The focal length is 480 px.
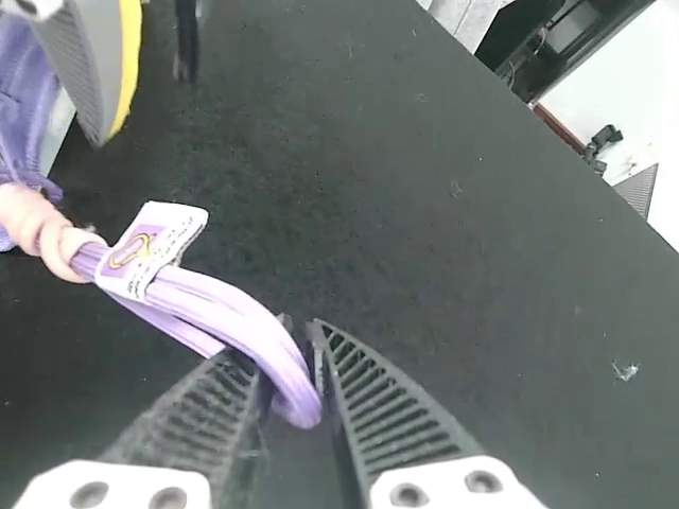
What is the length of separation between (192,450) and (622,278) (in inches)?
15.90

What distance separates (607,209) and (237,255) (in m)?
0.336

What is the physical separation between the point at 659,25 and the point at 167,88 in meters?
1.894

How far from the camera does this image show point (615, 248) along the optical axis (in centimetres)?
40.7

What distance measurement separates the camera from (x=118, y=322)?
0.232 m

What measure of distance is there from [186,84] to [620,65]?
190.9 centimetres

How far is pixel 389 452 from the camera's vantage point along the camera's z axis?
3.39 inches

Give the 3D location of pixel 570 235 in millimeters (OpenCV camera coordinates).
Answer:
(191, -12, 391)

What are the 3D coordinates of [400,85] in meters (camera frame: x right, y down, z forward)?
(0.053, -0.133, 0.386)

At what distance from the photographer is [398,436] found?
0.089 metres

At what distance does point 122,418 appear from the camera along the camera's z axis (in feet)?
0.712

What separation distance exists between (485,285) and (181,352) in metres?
0.205

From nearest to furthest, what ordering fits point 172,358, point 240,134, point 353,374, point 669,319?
point 353,374
point 172,358
point 240,134
point 669,319

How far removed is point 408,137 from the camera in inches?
14.38

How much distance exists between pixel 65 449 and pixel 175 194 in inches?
5.33

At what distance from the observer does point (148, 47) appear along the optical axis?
0.999 ft

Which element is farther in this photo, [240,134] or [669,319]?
[669,319]

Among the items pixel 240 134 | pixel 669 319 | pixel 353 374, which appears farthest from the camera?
pixel 669 319

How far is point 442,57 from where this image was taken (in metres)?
0.422

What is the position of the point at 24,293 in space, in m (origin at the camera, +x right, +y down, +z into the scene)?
(-0.142, 0.019, 0.222)

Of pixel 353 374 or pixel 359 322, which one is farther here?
pixel 359 322

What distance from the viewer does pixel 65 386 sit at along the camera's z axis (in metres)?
0.213
